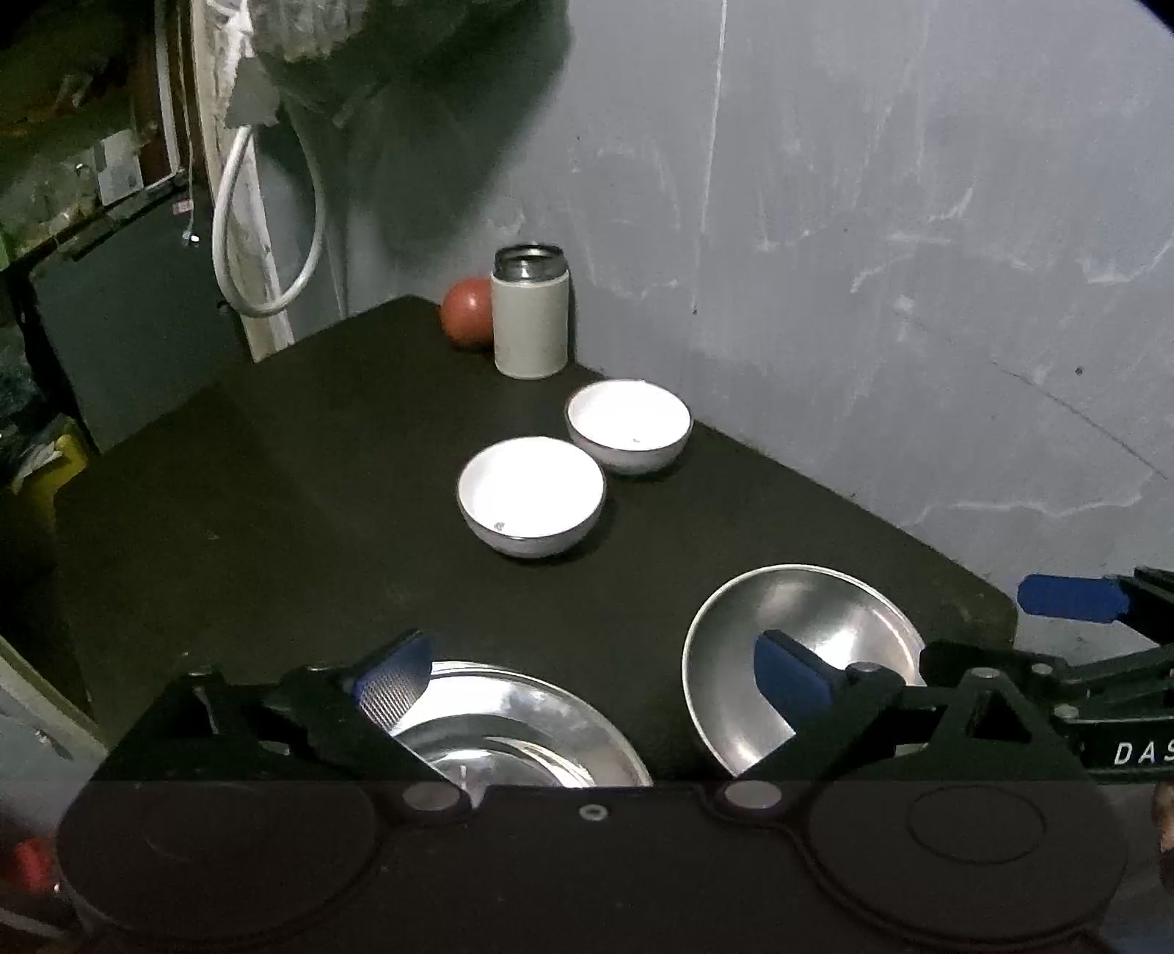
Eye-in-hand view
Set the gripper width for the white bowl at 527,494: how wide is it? It's about 8 cm across.
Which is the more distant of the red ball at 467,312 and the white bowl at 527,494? The farther one is the red ball.
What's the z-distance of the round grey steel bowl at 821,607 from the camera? It's 26 cm away.
